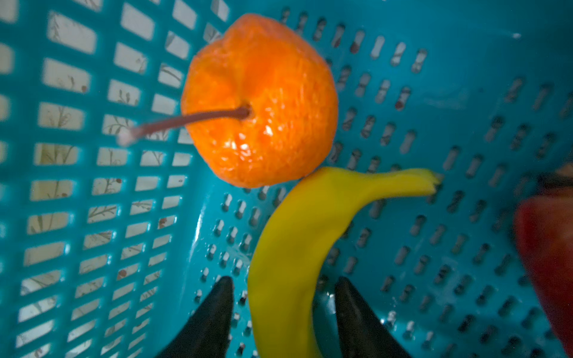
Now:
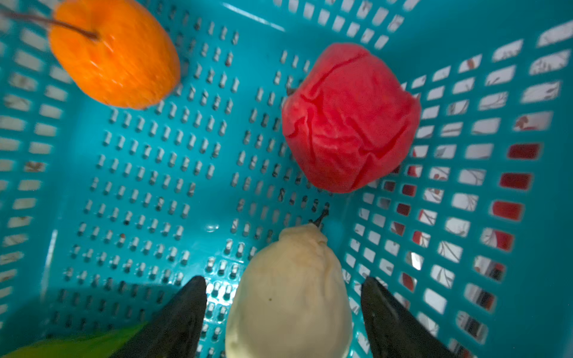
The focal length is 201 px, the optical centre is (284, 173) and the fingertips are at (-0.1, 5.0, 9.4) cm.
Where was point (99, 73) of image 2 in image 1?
[245, 165]
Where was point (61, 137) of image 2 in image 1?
[185, 205]
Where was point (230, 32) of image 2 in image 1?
[411, 51]
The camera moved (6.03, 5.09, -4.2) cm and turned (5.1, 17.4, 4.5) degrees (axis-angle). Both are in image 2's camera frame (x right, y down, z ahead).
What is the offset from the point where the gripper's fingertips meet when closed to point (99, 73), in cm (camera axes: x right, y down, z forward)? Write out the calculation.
Same point in image 1: (245, 165)
Lens distortion: small
Without the rotation = (245, 165) rotated by (-5.1, -17.4, -4.5) degrees = (175, 189)
Disparity in y = 189 - 73 = 116 px
Pixels from centre = 189 - 173 = 16 px
Depth = (focal length · move down - pixels from centre · move ahead) / disparity = (201 · 5.09 - 16 · (-4.2)) / 116 = (1023.09 - (-67.2)) / 116 = 1090.29 / 116 = 9.4 cm
Right of the camera ≈ -8.7 cm
Down from the camera ≈ -4.4 cm
From the fingertips = (right, down, depth) - fingertips = (-8.7, -4.4, 9.4) - (-0.1, 5.0, 9.4) = (-8.6, -9.4, 0.0) cm
Would the fingertips close on that exact spot? no
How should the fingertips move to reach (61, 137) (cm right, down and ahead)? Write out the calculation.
Same point in image 1: (185, 205)
Lens distortion: small
Without the rotation = (185, 205) rotated by (-5.1, -17.4, -4.5) degrees = (93, 246)
Disparity in y = 246 - 137 = 109 px
Pixels from centre = 246 - 173 = 73 px
Depth = (focal length · move down - pixels from centre · move ahead) / disparity = (201 · 5.09 - 73 · (-4.2)) / 109 = (1023.09 - (-306.6)) / 109 = 1329.69 / 109 = 12.2 cm
Right of the camera = (x - centre x) · depth / focal length = (61 - 284) · 12.2 / 201 = -13.5 cm
Down from the camera = (y - centre y) · depth / focal length = (137 - 173) · 12.2 / 201 = -2.2 cm
From the fingertips = (right, down, depth) - fingertips = (-13.5, -2.2, 12.2) - (-0.1, 5.0, 9.4) = (-13.4, -7.2, 2.8) cm
Would the fingertips close on that exact spot? no
